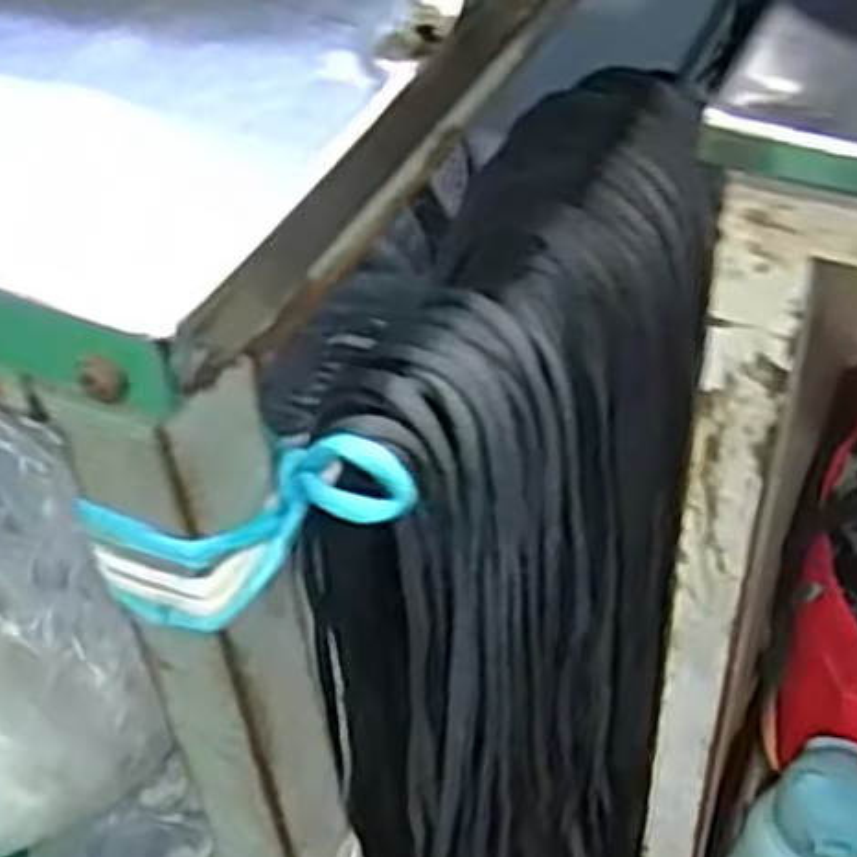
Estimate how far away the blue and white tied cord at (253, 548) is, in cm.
28.5
